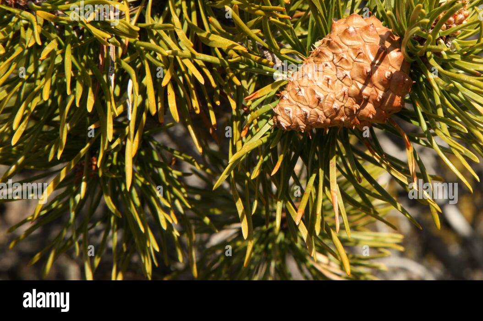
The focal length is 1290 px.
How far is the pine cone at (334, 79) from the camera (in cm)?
36.7
